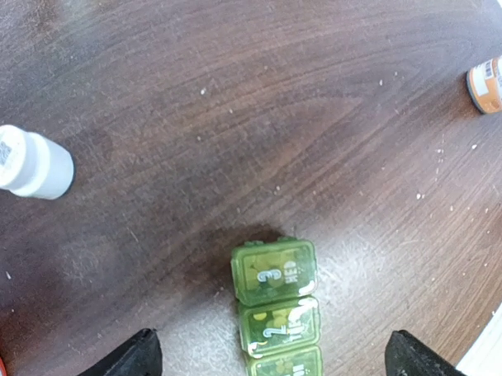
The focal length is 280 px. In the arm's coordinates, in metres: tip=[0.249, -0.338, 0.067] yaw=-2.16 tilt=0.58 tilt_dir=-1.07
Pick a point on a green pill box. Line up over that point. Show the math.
Green pill box: pixel (276, 271)
Spot straight below the gripper: (253, 320)
Offset right in the picture ~ 0.012 m
Offset up in the picture ~ 0.024 m
Picture right, in the arm's axes = (cos(yaw), sin(yaw)) = (cos(-2.16), sin(-2.16)) = (-0.556, -0.831)
Picture up, in the arm's axes = (-sin(yaw), cos(yaw)) = (0.831, -0.556)
Move = offset right * picture right + offset up * picture up = 0.012 * (-0.556, -0.831) + 0.024 * (0.831, -0.556) = (0.013, -0.023) m
New position = tip + move = (0.249, -0.338) + (0.013, -0.023) = (0.262, -0.361) m
Distance to move = sqrt(0.013**2 + (-0.023)**2) = 0.026 m
Already lined up (within 0.02 m)? 0.026 >= 0.02, so no
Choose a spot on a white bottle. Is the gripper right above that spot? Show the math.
White bottle: pixel (37, 169)
Spot straight below the gripper: (253, 320)
Offset right in the picture ~ -0.099 m
Offset up in the picture ~ 0.067 m
Picture right, in the arm's axes = (cos(yaw), sin(yaw)) = (cos(-2.16), sin(-2.16)) = (-0.556, -0.831)
Picture up, in the arm's axes = (-sin(yaw), cos(yaw)) = (0.831, -0.556)
Move = offset right * picture right + offset up * picture up = -0.099 * (-0.556, -0.831) + 0.067 * (0.831, -0.556) = (0.111, 0.045) m
New position = tip + move = (0.249, -0.338) + (0.111, 0.045) = (0.360, -0.293) m
Distance to move = sqrt(0.111**2 + 0.045**2) = 0.120 m
Lined up (within 0.02 m)? 0.120 >= 0.02, so no
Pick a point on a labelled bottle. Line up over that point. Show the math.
Labelled bottle: pixel (498, 82)
Spot straight below the gripper: (253, 320)
Offset right in the picture ~ 0.226 m
Offset up in the picture ~ 0.177 m
Picture right, in the arm's axes = (cos(yaw), sin(yaw)) = (cos(-2.16), sin(-2.16)) = (-0.556, -0.831)
Picture up, in the arm's axes = (-sin(yaw), cos(yaw)) = (0.831, -0.556)
Move = offset right * picture right + offset up * picture up = 0.226 * (-0.556, -0.831) + 0.177 * (0.831, -0.556) = (0.021, -0.286) m
New position = tip + move = (0.249, -0.338) + (0.021, -0.286) = (0.270, -0.624) m
Distance to move = sqrt(0.021**2 + (-0.286)**2) = 0.287 m
Already lined up (within 0.02 m)? 0.287 >= 0.02, so no
